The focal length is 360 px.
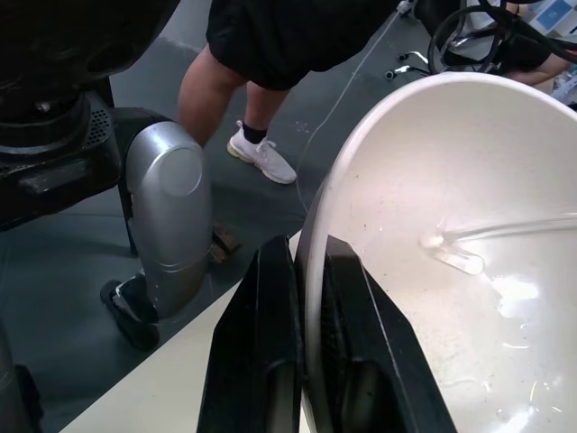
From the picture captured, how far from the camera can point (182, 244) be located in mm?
439

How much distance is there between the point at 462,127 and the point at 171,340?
0.715 ft

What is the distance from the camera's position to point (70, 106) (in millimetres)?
281

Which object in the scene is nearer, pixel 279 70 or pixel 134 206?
pixel 134 206

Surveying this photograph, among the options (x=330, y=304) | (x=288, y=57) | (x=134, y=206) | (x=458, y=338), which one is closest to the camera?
(x=330, y=304)

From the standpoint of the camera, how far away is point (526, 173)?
12.6 centimetres

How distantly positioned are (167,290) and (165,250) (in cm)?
9.6

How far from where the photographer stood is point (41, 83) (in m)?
0.212

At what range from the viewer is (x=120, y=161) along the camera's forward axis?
0.361 meters

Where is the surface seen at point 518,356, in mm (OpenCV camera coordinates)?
(89, 53, 131)

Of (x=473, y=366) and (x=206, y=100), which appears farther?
(x=206, y=100)

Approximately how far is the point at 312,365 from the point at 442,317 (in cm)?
8.5

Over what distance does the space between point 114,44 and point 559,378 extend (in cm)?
26.2

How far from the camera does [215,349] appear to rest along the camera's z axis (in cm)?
6.3

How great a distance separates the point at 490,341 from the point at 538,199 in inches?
2.20

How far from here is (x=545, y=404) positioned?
0.123 m

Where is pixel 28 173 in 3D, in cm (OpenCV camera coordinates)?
(-20.6, -3.3, 28.4)

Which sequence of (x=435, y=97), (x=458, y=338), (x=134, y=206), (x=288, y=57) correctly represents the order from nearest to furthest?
(x=435, y=97)
(x=458, y=338)
(x=134, y=206)
(x=288, y=57)

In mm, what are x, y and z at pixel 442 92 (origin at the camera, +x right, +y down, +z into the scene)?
(43, -33, 94)

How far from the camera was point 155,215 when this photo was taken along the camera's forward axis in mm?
400

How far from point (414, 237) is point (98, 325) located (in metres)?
0.871

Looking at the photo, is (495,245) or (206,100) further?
(206,100)

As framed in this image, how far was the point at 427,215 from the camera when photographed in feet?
0.436
